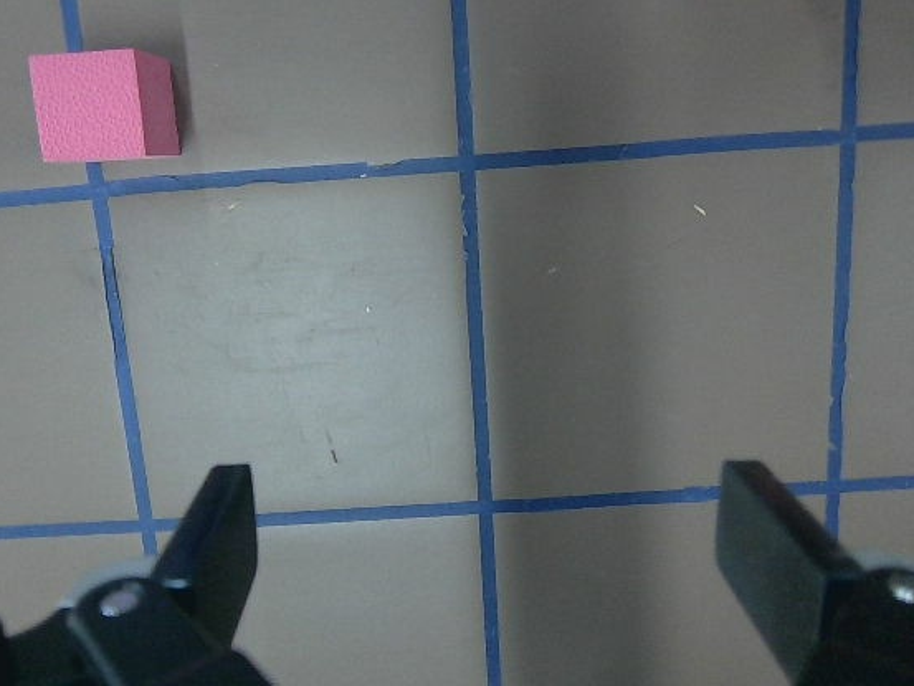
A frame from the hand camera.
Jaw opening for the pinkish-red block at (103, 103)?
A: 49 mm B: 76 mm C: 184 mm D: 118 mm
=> B
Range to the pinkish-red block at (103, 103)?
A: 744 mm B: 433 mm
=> B
